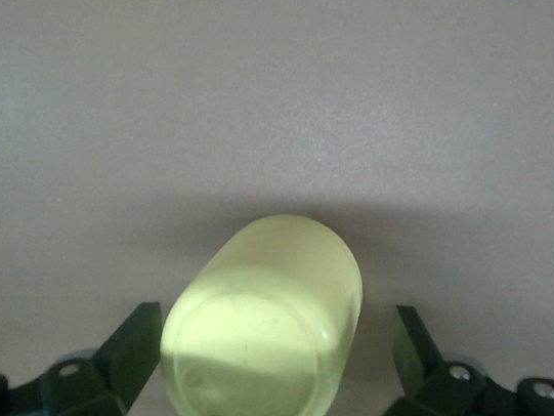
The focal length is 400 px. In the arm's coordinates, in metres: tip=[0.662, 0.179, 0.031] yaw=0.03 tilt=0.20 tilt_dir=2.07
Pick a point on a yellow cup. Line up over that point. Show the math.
Yellow cup: at (258, 333)
Spot straight below the gripper: (281, 316)
Gap right in the image: about 0.000 m
Gap up in the image: about 0.010 m, ignoring height (the point only appears below the landing spot because of the viewpoint)
Image right, in the arm's axes = (cos(yaw), sin(yaw)) = (cos(0.03), sin(0.03)) = (1.000, 0.030)
Image up, in the arm's axes = (-sin(yaw), cos(yaw)) = (-0.030, 1.000)
Move = gap right * image right + gap up * image up = 0.000 * (1.000, 0.030) + 0.010 * (-0.030, 1.000) = (0.000, 0.010) m
Goal = tip + move = (0.662, 0.179) + (0.000, 0.010) = (0.662, 0.189) m
Distance to move = sqrt(0.000^2 + 0.010^2) = 0.010 m
Lined up before moving (within 0.02 m)? 0.010 < 0.02, so yes
